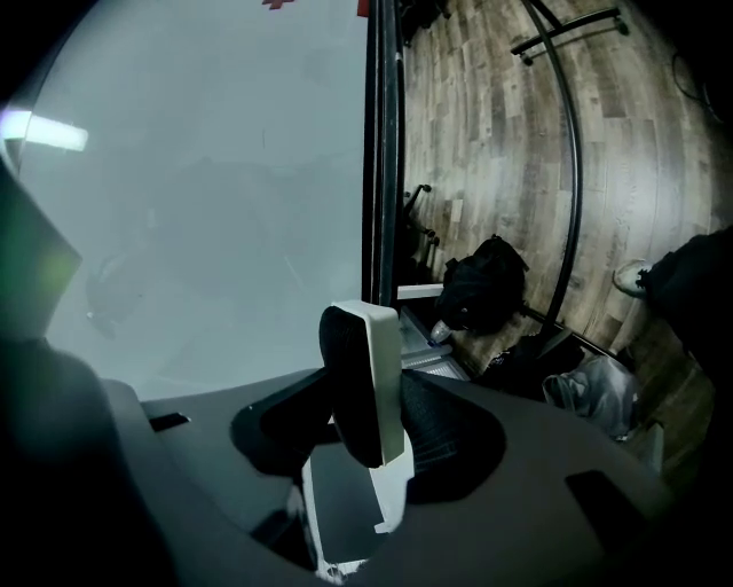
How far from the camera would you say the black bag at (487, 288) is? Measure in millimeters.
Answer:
about 797 millimeters
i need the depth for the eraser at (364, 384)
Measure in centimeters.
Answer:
about 8.5 centimeters
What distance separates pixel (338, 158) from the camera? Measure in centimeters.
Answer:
about 10.5 centimeters
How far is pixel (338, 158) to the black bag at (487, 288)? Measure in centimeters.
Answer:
about 96.1 centimeters
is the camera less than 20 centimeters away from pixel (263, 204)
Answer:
yes
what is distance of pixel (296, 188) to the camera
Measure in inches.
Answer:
about 4.1 inches
